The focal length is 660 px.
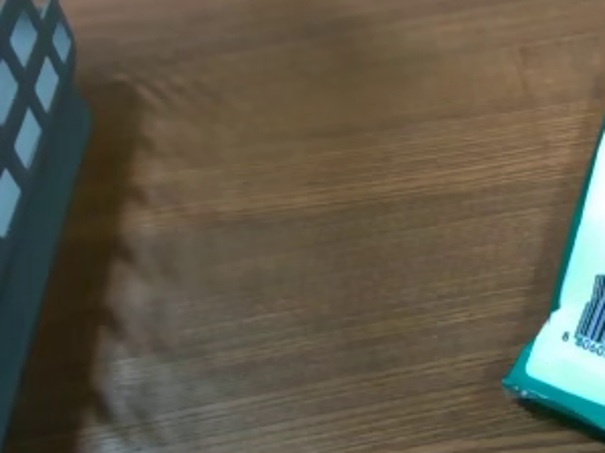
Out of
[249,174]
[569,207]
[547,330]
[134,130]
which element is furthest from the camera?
[134,130]

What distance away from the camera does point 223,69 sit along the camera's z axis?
39.9 cm

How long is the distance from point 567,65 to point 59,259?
0.879 feet

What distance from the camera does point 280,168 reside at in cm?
33.3

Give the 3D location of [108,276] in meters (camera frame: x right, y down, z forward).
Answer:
(-0.083, 0.023, 0.312)

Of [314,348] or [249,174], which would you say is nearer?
[314,348]

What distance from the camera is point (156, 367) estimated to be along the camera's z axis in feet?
0.896

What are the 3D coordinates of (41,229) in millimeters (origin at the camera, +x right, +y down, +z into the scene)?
(-109, 2, 310)

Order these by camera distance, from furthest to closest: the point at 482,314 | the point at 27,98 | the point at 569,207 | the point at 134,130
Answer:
1. the point at 134,130
2. the point at 27,98
3. the point at 569,207
4. the point at 482,314

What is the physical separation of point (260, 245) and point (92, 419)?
0.096m

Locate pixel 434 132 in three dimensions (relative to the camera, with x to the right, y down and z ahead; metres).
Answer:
(0.066, -0.047, 0.325)

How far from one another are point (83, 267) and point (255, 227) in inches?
3.09

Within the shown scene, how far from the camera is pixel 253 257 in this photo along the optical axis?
29.9 centimetres

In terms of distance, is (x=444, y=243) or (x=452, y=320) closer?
(x=452, y=320)

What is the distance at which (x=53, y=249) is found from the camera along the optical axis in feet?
1.050

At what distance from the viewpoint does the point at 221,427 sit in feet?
0.815

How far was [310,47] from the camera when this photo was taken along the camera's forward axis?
0.395 metres

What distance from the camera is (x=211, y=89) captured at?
1.273 ft

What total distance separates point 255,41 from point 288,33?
20mm

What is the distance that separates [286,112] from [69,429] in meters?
0.185

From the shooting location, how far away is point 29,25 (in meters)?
0.314

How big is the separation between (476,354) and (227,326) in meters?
0.102
